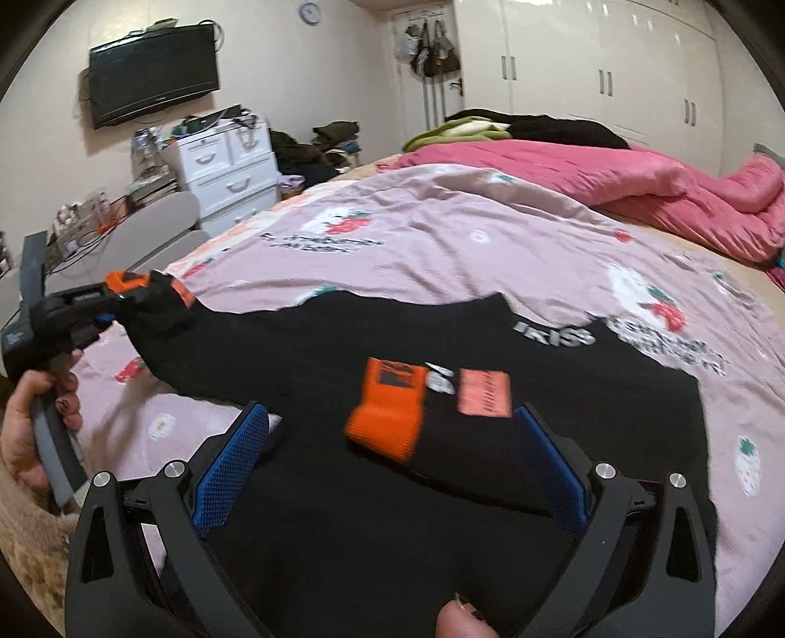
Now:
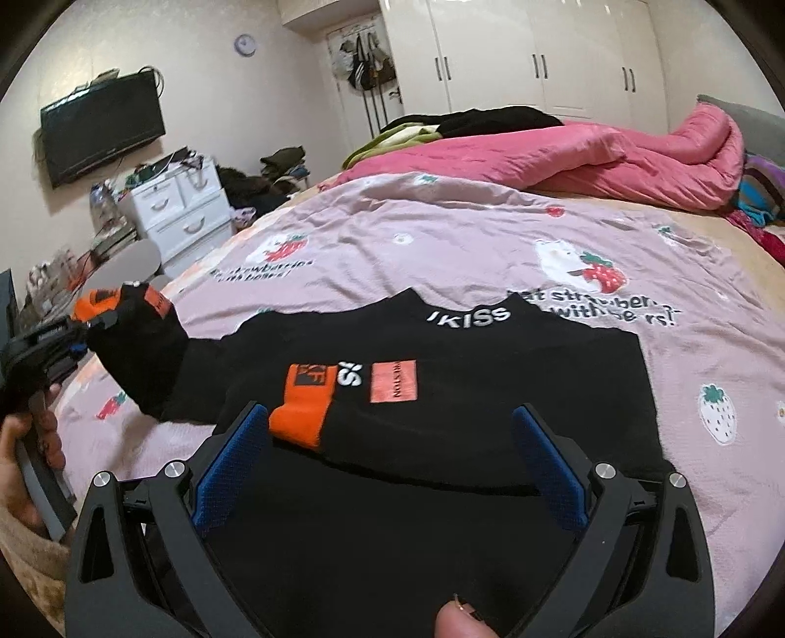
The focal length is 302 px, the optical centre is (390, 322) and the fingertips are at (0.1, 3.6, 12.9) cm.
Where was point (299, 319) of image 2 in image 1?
[376, 305]
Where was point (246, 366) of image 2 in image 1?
[313, 350]
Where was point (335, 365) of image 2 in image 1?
[422, 366]
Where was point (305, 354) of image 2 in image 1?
[385, 347]
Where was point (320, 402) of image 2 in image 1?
[409, 407]
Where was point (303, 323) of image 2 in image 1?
[381, 311]
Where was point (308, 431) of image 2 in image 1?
[396, 440]
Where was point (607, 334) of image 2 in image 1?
[674, 374]
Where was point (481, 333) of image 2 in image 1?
[568, 354]
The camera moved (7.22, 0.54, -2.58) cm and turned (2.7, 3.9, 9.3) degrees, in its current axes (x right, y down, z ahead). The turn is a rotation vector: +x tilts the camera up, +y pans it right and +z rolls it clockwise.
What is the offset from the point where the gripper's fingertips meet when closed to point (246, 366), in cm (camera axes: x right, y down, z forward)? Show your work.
In image 1: (313, 350)
Lens distortion: too large to triangulate
Estimated depth ≈ 30.6 cm
Right of the camera ≈ -16.0 cm
Down from the camera ≈ 5.0 cm
From the fingertips = (right, down, depth) - fingertips = (-16.0, 5.0, 30.6) - (0.1, 3.6, 12.9) = (-16.1, 1.4, 17.7) cm
Would the fingertips close on that exact spot? no
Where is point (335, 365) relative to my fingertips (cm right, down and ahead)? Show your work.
In image 1: (422, 366)
Lens distortion: small
Corrected for the turn = (422, 366) rotated by (-2.7, -3.9, -9.3) degrees = (409, 376)
Shift in x = 409 - 335 = 74 px
Pixels from centre = 409 - 390 = 19 px
Depth = (focal length × move right - pixels from centre × move ahead) / shift = (302 × 7.22 - 19 × (-2.58)) / 74 = (2180.44 - (-49.02)) / 74 = 2229.46 / 74 = 30.1 cm
Right of the camera ≈ -5.6 cm
Down from the camera ≈ 4.4 cm
From the fingertips = (right, down, depth) - fingertips = (-5.6, 4.4, 30.1) - (0.1, 3.6, 12.9) = (-5.7, 0.8, 17.2) cm
Would the fingertips close on that exact spot? no
